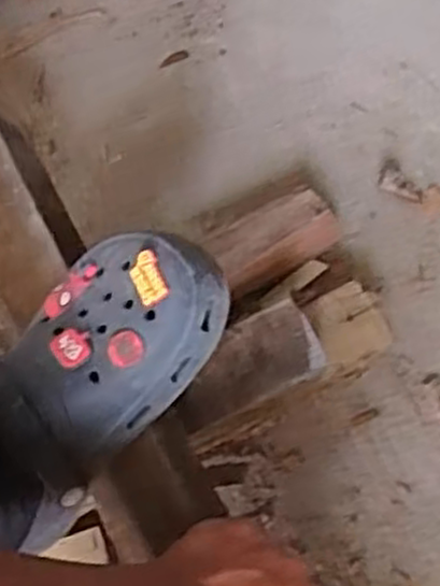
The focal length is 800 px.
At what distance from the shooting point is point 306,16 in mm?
879

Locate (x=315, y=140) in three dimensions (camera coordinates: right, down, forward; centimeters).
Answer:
(9.3, -15.2, 80.3)

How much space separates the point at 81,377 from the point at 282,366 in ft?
0.622

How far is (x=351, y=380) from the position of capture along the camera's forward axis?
2.277ft

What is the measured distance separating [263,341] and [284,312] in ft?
0.102

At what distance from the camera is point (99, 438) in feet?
1.583

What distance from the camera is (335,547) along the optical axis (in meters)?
0.635

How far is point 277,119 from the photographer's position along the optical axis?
32.16 inches

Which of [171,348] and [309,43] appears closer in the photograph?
[171,348]

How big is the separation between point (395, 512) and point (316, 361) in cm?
13.7

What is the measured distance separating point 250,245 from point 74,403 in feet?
0.889

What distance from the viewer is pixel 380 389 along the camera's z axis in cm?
69.5

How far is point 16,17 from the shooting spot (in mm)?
853

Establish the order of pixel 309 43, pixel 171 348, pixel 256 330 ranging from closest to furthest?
pixel 171 348, pixel 256 330, pixel 309 43

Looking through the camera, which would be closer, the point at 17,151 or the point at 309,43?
the point at 17,151

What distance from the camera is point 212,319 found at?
18.94 inches

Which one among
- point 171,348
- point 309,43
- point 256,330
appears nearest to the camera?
point 171,348

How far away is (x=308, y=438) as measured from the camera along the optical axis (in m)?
0.672

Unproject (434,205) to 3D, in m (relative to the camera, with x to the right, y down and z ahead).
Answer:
(0.199, -0.084, 0.779)

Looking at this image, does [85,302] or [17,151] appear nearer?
[85,302]

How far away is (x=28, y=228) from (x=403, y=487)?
356mm

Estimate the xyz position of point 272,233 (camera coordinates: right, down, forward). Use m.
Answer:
(0.044, -0.053, 0.707)

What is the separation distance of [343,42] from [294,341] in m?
0.396
